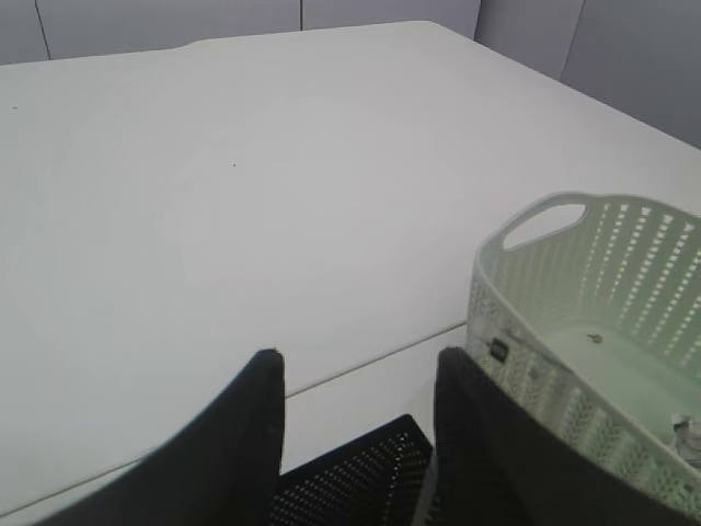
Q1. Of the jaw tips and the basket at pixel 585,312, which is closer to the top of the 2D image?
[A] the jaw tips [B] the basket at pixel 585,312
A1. B

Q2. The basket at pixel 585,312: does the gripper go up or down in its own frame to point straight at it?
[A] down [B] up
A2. A

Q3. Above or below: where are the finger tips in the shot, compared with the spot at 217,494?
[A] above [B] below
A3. A

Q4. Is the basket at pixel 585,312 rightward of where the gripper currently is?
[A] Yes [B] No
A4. A

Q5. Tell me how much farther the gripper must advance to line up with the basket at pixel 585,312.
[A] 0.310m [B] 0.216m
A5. B

